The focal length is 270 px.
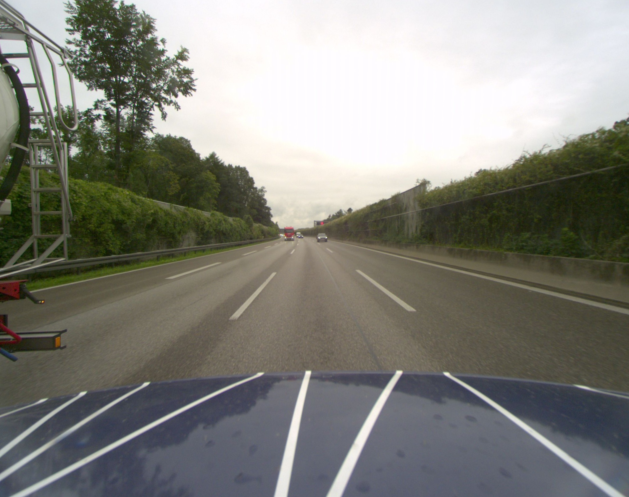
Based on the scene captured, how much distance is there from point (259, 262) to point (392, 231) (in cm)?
1240

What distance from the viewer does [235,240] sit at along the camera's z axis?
39.6 m

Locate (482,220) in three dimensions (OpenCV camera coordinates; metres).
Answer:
(6.97, -1.16, 11.29)

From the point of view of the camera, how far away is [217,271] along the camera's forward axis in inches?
508

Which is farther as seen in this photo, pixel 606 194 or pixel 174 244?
pixel 174 244

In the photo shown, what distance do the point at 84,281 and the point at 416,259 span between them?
15.6m

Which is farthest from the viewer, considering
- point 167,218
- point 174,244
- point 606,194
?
point 174,244

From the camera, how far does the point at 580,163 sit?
6.93 meters

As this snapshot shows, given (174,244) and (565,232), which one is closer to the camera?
(565,232)

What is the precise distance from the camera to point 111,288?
9.08 metres

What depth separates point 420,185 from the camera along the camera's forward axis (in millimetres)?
17565

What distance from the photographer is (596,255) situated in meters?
6.75

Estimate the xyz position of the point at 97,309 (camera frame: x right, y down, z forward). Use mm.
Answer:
(-5313, 1477, 6531)

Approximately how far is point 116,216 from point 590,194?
19.3 meters

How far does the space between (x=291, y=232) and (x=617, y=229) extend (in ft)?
216

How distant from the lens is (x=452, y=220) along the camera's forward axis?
1364 cm

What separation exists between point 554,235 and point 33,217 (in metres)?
11.5

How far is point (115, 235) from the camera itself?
15.0 meters

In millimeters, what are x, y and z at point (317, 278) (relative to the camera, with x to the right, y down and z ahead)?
(106, 1118, 10098)

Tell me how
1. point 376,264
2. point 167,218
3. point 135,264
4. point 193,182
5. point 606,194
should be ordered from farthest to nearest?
1. point 193,182
2. point 167,218
3. point 135,264
4. point 376,264
5. point 606,194

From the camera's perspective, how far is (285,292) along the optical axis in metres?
7.84

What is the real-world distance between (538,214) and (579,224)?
139 cm

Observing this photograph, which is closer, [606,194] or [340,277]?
[606,194]
